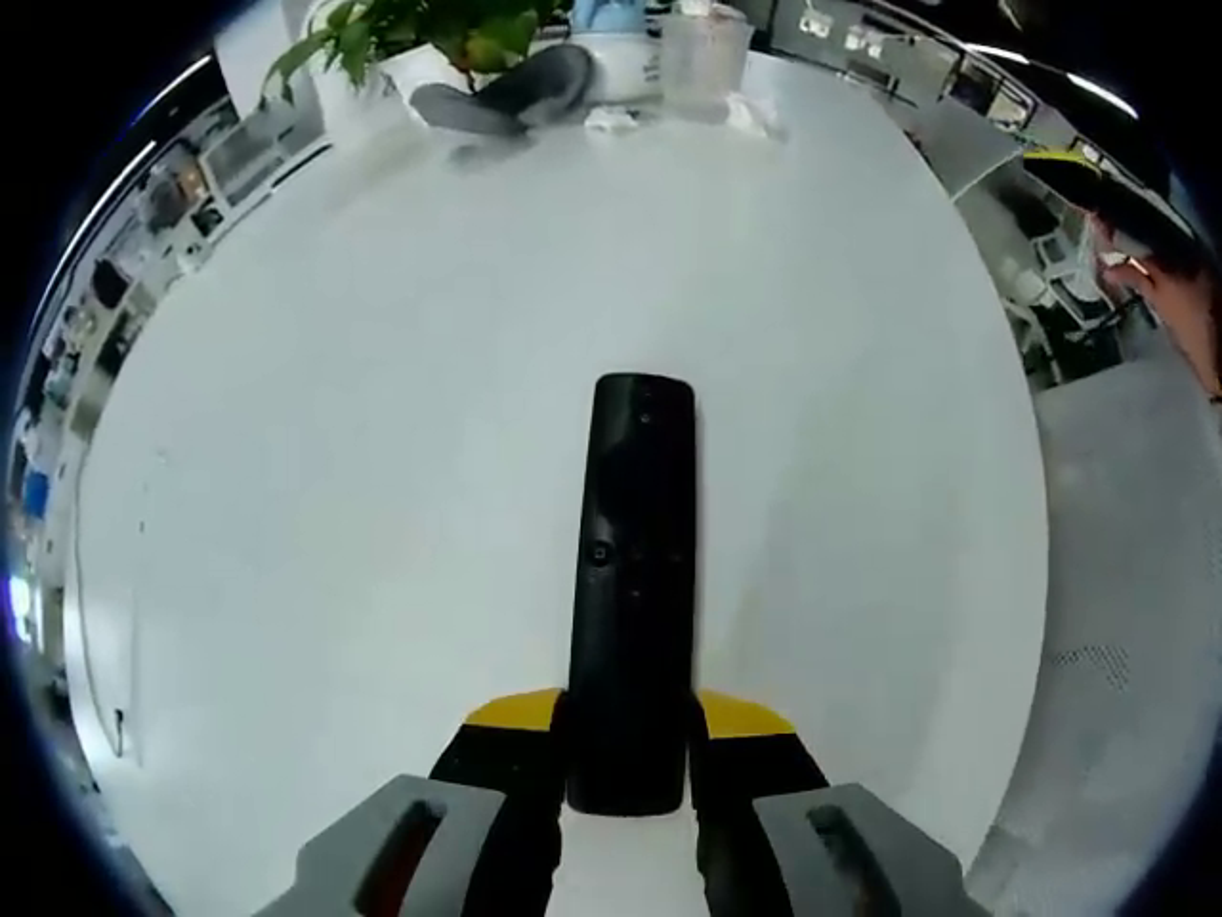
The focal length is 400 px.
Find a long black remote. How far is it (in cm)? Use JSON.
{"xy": [634, 606], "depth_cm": 11.0}
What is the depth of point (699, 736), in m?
0.08
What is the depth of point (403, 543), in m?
0.14
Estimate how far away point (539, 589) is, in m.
0.13
